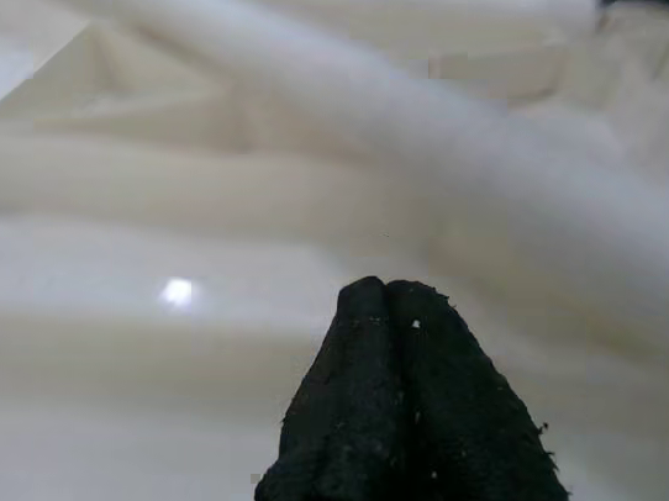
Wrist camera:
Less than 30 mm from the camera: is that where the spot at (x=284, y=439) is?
No.

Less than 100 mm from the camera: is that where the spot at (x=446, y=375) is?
Yes.

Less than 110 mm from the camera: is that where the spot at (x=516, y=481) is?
Yes.

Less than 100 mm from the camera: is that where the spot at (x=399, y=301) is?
Yes.

